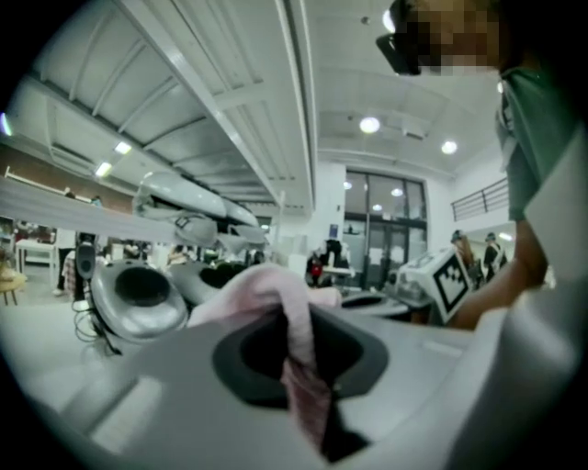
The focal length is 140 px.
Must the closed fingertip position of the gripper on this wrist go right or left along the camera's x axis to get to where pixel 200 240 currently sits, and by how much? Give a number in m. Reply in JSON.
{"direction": "left", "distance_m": 0.270}

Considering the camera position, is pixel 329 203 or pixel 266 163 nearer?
pixel 266 163

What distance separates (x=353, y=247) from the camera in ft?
14.672

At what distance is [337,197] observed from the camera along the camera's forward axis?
4523 millimetres

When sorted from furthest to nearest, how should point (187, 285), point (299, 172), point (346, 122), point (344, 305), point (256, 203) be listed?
point (346, 122) → point (299, 172) → point (256, 203) → point (187, 285) → point (344, 305)

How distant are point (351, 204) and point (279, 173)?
3.116 meters

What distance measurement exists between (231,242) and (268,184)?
0.583m

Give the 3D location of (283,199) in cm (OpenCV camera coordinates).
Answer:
(-11.6, -35.9, 131.9)

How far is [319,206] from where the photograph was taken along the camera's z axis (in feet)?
14.936

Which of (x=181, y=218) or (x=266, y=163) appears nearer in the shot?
(x=181, y=218)

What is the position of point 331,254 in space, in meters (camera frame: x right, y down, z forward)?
(1.066, 0.548, 4.010)

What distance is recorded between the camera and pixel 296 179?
239.8cm

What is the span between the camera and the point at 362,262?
4.376 metres

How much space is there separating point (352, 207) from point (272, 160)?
3467mm

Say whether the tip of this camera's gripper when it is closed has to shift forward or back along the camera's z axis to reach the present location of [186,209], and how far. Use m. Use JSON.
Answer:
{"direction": "forward", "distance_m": 0.268}

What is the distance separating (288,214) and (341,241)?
1976 mm

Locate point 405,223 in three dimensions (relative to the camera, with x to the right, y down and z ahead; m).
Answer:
(4.113, -0.481, 4.351)

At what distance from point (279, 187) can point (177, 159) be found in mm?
2713

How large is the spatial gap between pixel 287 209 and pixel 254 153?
2669 mm

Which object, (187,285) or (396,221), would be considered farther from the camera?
(396,221)

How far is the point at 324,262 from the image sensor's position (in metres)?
4.004

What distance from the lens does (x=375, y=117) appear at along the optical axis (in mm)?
3049

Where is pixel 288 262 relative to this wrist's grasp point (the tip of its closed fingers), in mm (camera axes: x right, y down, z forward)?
(-197, 717, 3964)

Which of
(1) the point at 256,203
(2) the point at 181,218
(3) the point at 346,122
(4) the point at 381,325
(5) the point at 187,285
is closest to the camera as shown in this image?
(4) the point at 381,325

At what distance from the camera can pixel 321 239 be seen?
439.0 centimetres

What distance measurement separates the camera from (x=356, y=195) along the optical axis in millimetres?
4706

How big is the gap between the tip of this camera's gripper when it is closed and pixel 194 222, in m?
0.371
